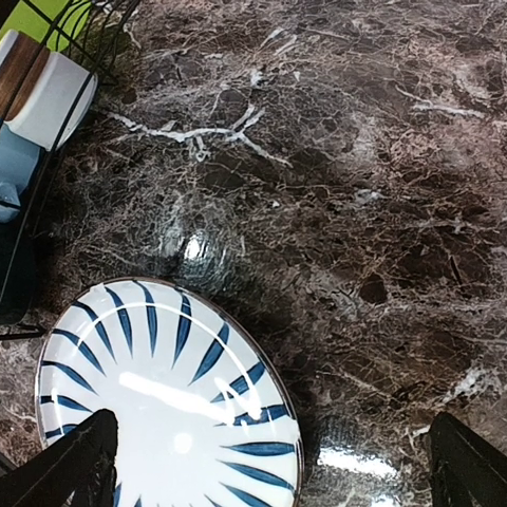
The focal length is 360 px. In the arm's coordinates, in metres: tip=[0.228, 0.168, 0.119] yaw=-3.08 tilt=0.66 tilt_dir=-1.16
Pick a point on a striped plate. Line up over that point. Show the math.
Striped plate: pixel (142, 349)
Spot straight below the gripper: (323, 375)
Gap right in the image ≈ -0.107 m
Gap up in the image ≈ 0.013 m
Image right, in the arm's axes = (cos(yaw), sin(yaw)) = (cos(-3.08), sin(-3.08)) = (-0.998, -0.062)
Image up, in the arm's axes = (-sin(yaw), cos(yaw)) = (0.062, -0.998)
Move = gap right × image right + gap up × image up = -0.107 × (-0.998, -0.062) + 0.013 × (0.062, -0.998) = (0.108, -0.006) m
Target = tip + move = (0.228, 0.168) + (0.108, -0.006) = (0.336, 0.162) m
Length of the move = √(0.108² + (-0.006)²) = 0.108 m
Lined up before moving (within 0.02 m)? 0.108 ≥ 0.02, so no
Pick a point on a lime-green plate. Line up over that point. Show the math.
Lime-green plate: pixel (24, 20)
Spot straight below the gripper: (323, 375)
Gap right in the image ≈ -0.285 m
Gap up in the image ≈ 0.324 m
Image right, in the arm's axes = (cos(yaw), sin(yaw)) = (cos(-3.08), sin(-3.08)) = (-0.998, -0.062)
Image up, in the arm's axes = (-sin(yaw), cos(yaw)) = (0.062, -0.998)
Move = gap right × image right + gap up × image up = -0.285 × (-0.998, -0.062) + 0.324 × (0.062, -0.998) = (0.305, -0.306) m
Target = tip + move = (0.228, 0.168) + (0.305, -0.306) = (0.533, -0.138) m
Length of the move = √(0.305² + (-0.306)²) = 0.432 m
Lined up before moving (within 0.02 m)? 0.432 ≥ 0.02, so no
